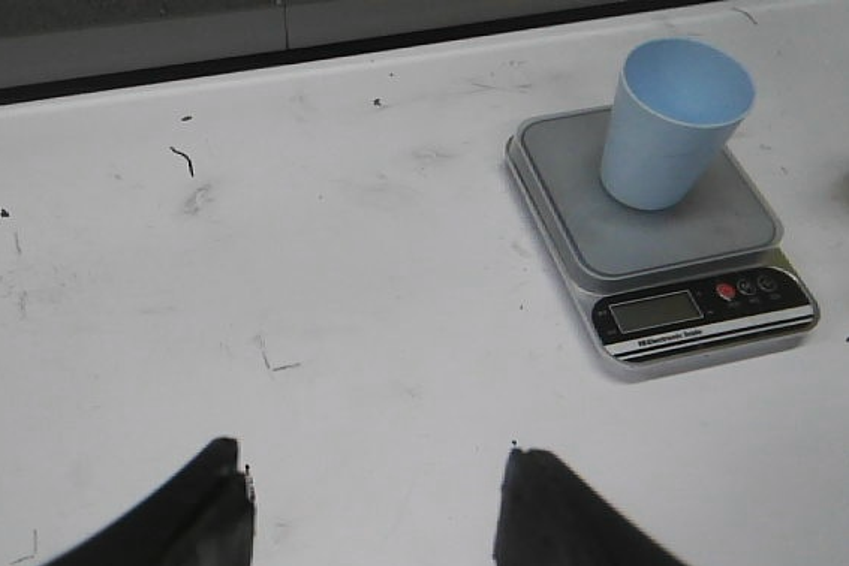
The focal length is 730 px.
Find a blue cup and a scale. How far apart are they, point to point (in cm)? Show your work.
Blue cup: pixel (685, 93), depth ≈ 45.2 cm
Scale: pixel (689, 285), depth ≈ 46.4 cm
Difference across the image ≈ 11.7 cm
Depth difference = 46.4 - 45.2 = 1.2 cm
Distance = √(difference across the image² + depth difference²) = √(11.7² + 1.2²) = 11.8 cm
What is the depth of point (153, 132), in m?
0.552
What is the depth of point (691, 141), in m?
0.412
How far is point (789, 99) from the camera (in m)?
0.602
